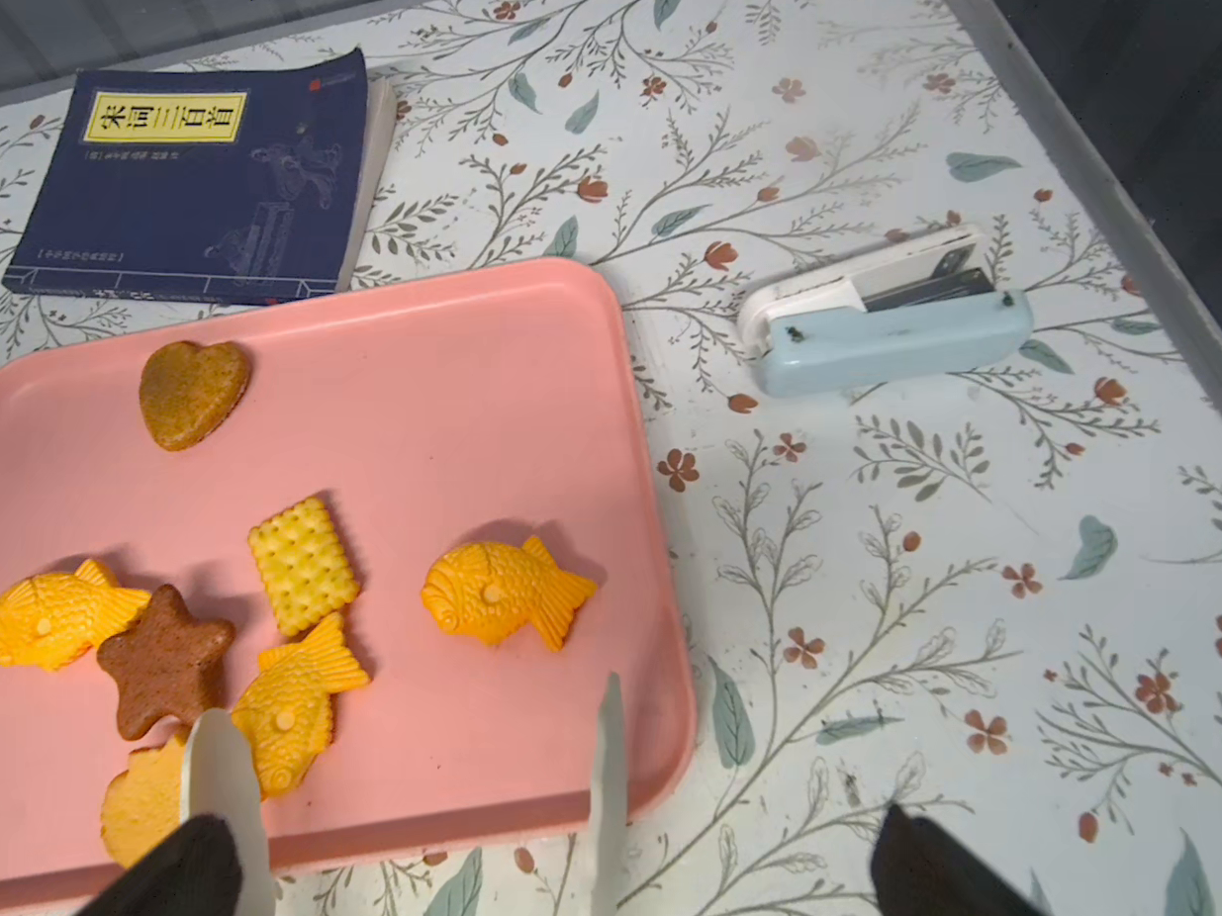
**Compute the norm of the vector from the fish-shaped cookie at x=493, y=588 to the blue book at x=210, y=183. Use cm.**
26

**how wide would u say the heart cookie at x=196, y=377 is
Use cm.**
5

**Which one is farther, camera-wise: the tray or the blue book?**
blue book

**Work out how far the heart cookie at x=196, y=377 is from the tray at x=440, y=402. Use cm.**
11

